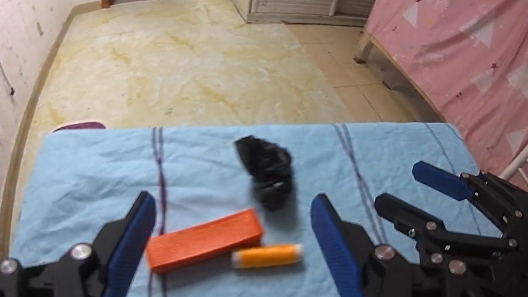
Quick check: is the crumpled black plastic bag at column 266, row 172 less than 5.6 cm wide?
yes
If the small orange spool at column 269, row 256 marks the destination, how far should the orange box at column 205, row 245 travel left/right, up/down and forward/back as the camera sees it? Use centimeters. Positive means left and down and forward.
[-4.8, 1.2, 0.6]
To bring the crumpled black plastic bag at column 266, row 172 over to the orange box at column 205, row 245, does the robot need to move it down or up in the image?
down
